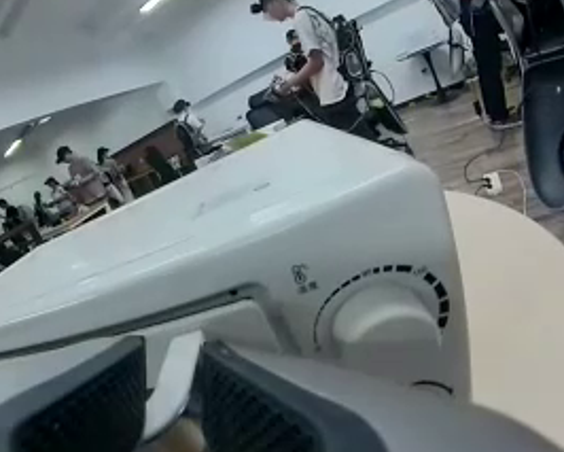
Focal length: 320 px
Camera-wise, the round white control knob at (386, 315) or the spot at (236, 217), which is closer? the round white control knob at (386, 315)
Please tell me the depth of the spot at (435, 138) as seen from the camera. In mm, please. 3275 mm
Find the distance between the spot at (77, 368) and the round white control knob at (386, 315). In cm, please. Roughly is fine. 10 cm
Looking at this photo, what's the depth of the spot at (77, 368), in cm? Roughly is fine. 7 cm
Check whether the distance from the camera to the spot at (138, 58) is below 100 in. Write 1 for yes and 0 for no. 0
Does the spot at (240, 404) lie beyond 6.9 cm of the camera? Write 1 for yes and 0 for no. 1
